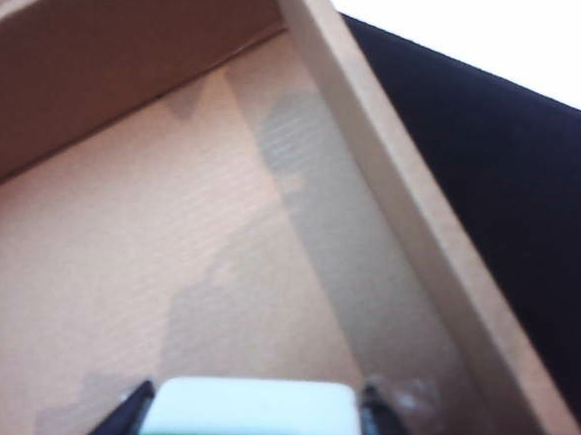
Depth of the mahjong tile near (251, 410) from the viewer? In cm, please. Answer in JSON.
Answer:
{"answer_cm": 9.0}
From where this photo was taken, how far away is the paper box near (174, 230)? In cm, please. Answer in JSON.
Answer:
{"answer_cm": 16.2}
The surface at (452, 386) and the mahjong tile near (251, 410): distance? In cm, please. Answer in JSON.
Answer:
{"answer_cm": 7.0}
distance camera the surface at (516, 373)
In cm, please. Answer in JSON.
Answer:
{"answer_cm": 7.6}
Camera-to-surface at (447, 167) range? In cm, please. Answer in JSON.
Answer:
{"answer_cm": 14.6}
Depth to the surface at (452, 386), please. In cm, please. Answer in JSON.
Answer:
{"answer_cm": 13.1}
